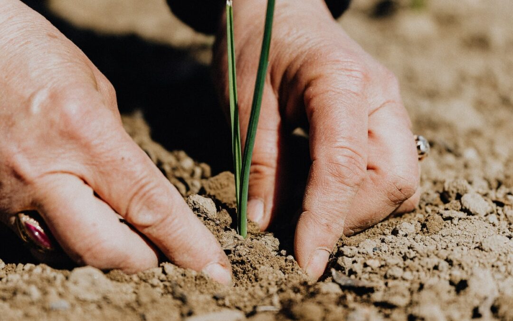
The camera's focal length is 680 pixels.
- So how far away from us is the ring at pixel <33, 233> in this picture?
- About 25.9 cm.
